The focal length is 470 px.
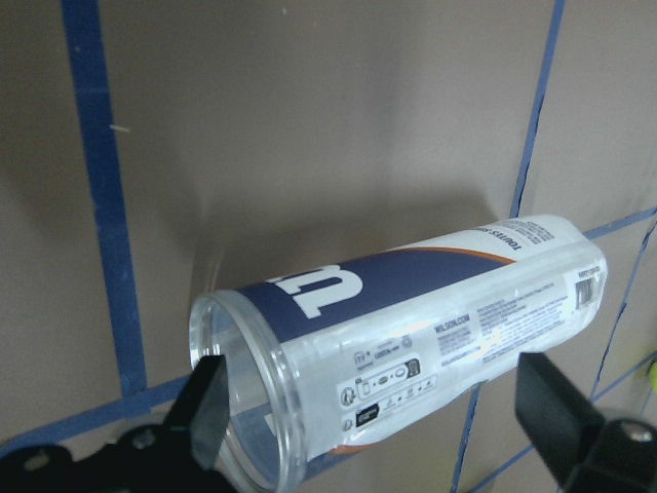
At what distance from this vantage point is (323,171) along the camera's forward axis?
0.20 meters

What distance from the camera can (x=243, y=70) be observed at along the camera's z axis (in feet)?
0.54

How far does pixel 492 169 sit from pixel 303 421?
0.19 metres

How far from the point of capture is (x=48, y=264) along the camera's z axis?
14.7 centimetres

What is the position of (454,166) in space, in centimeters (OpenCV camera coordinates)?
(6.5, -4.2, 25.3)

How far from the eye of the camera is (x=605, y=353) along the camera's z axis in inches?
19.16

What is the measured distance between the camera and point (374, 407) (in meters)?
0.16

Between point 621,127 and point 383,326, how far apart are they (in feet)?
0.97

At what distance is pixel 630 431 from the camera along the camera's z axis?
0.332 feet

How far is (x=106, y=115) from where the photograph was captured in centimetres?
14.4

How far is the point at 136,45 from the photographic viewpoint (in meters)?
0.14

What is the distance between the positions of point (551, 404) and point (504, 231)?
12.5 centimetres

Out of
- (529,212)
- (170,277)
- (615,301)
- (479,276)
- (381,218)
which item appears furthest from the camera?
(615,301)

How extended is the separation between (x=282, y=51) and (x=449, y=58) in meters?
0.09

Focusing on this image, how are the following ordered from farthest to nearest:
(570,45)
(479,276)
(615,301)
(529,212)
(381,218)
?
(615,301) > (529,212) > (570,45) > (381,218) > (479,276)

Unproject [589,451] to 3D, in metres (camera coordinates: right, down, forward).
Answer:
(0.055, 0.044, 0.101)

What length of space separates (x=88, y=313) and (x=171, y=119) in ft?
0.23

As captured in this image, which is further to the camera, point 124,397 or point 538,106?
point 538,106

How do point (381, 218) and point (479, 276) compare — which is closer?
point (479, 276)

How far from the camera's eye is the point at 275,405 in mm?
143

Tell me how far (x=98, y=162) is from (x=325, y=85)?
0.09 meters

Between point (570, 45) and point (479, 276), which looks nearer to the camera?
point (479, 276)

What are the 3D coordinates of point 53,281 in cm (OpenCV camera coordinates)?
(-8.7, 1.1, 14.9)
